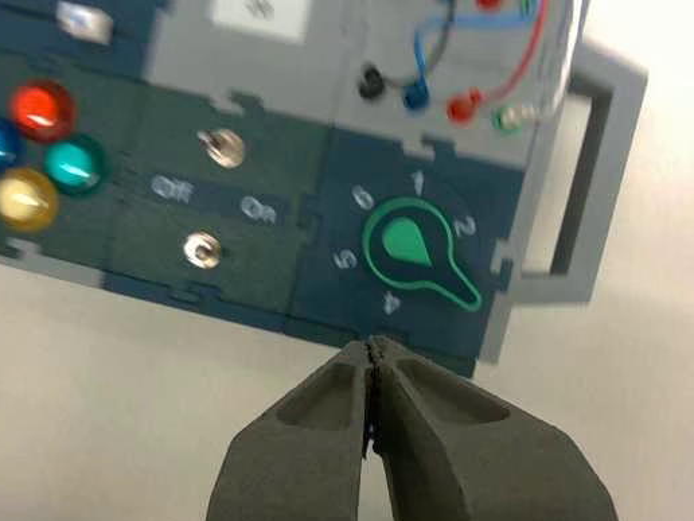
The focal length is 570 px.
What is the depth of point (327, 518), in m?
0.07
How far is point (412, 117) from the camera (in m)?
0.28
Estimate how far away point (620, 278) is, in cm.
36.6
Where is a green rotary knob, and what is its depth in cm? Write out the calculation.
Position in the image: (406, 240)
Edge pixels: (379, 278), (454, 246)
Apparent span = √((454 - 379)² + (278 - 246)²) = 82 px
Physical span ≈ 3.8 cm
Depth = focal length × physical span / apparent span = 570 × 3.8 / 82 = 26.4 cm
